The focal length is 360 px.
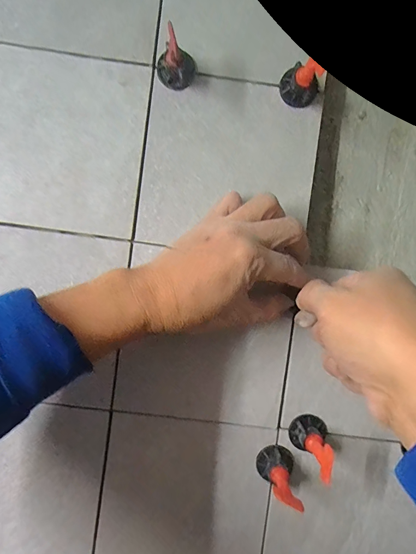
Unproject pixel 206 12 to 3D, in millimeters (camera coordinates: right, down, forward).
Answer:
(-2, -230, 311)

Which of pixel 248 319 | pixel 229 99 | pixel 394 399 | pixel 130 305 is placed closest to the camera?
pixel 394 399

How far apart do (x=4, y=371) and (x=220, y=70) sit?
0.289m

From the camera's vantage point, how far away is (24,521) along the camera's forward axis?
0.319 meters

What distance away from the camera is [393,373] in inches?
6.79

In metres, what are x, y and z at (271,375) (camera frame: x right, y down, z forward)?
(0.057, 0.089, 0.324)

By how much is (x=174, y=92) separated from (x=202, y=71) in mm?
30

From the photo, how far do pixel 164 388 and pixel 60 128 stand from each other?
0.818ft

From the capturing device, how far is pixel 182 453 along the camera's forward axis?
0.327 meters

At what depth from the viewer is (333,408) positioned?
325 mm

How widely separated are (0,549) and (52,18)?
47.1 cm

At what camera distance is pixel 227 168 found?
0.315 m

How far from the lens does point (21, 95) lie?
31.6 centimetres

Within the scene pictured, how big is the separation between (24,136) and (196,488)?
1.146 feet

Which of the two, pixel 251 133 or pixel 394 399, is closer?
pixel 394 399

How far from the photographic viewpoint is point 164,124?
1.026 ft

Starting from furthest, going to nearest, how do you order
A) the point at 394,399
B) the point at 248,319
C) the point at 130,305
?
the point at 248,319 → the point at 130,305 → the point at 394,399

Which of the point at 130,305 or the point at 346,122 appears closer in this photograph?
the point at 130,305

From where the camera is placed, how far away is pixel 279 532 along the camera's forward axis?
33.1 cm

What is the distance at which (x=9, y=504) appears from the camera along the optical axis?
1.043 ft

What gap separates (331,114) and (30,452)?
41.3 centimetres

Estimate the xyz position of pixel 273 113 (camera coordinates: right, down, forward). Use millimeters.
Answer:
(58, -144, 317)

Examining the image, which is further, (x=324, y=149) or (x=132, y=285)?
(x=324, y=149)
